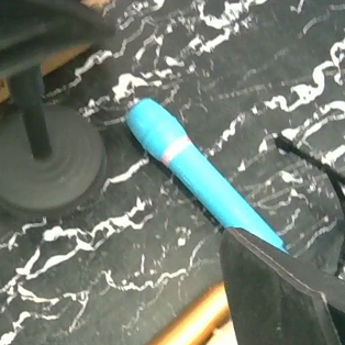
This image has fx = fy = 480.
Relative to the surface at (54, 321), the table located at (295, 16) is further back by 0.159 meters.
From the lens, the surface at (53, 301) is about 0.453 meters away.
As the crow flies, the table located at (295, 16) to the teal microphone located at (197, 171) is 0.258 meters.
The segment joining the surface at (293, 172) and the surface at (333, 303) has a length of 0.444 meters.
